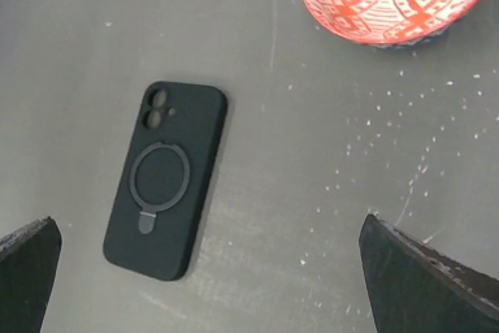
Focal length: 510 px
> I want to know the distance between the gripper fingertips and the phone at 174,143.
About 9.7 inches.
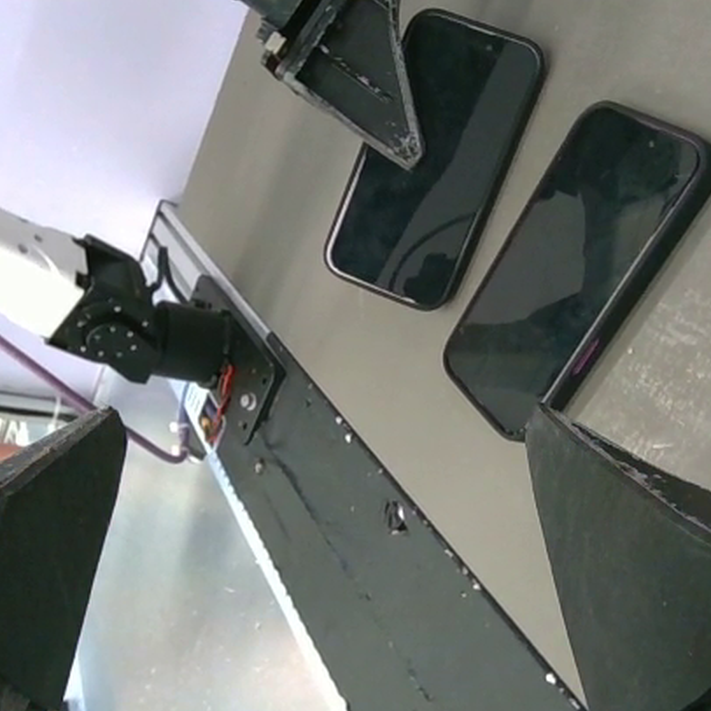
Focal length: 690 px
> I want to know the distance between the gripper fingertips and the black phone case at 426,13.
About 12.2 inches.
